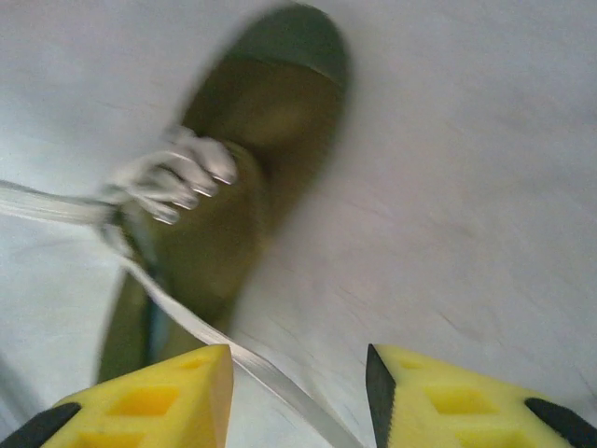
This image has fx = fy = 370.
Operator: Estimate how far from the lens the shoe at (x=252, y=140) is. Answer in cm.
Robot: 19.0
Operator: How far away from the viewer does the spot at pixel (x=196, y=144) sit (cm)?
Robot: 18.6
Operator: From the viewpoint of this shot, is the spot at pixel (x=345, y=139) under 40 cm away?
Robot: Yes.
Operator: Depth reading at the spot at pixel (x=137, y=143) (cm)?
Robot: 28.0
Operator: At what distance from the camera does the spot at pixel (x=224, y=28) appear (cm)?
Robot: 26.2
